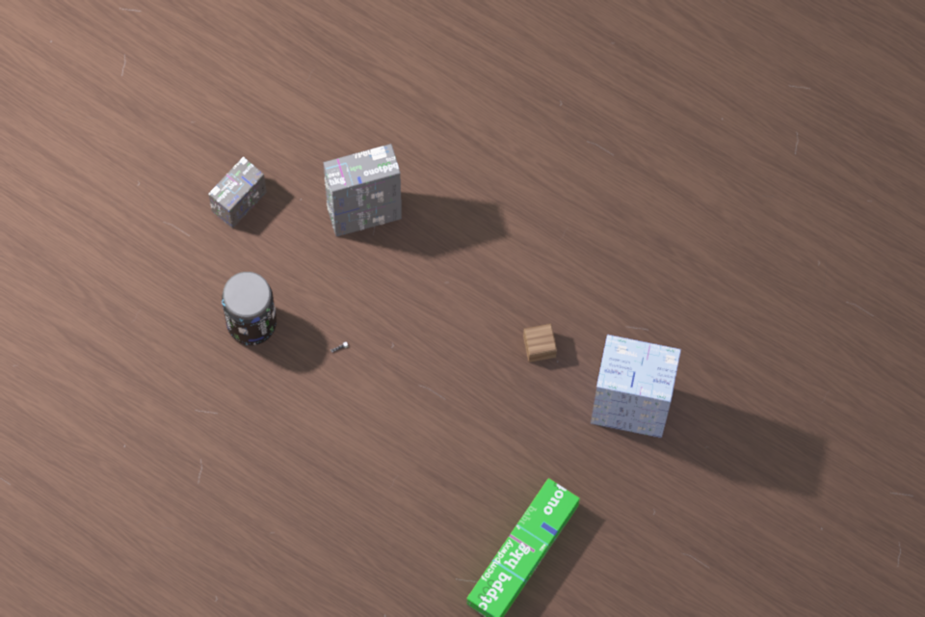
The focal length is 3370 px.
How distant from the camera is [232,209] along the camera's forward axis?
4211 mm

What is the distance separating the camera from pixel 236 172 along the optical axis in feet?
13.84

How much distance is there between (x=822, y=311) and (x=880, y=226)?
138mm

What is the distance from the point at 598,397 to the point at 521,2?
0.58m

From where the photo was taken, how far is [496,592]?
4.09 m

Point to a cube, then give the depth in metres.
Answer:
(540, 342), 4.193 metres

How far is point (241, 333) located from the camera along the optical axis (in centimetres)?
417.2

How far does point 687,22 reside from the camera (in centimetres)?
435.9

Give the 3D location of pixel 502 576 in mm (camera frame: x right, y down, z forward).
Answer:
(49, 326, 4101)

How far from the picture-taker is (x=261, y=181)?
13.885 ft

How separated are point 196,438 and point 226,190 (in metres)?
0.31

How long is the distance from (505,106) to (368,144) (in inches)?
7.18

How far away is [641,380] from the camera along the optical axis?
13.262 feet

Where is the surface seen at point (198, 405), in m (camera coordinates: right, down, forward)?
(-0.328, 0.121, 4.201)

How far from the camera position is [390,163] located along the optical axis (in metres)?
4.11
